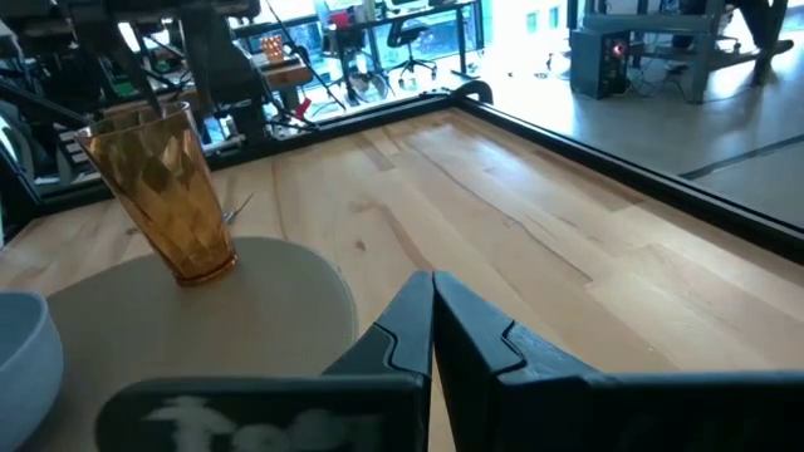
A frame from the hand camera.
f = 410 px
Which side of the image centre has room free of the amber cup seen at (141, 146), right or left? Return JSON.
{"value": "right"}
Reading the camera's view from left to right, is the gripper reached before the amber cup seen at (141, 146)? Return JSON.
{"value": "no"}
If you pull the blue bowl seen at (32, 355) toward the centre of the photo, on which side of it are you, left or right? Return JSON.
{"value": "right"}
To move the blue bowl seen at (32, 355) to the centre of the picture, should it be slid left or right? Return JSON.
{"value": "right"}
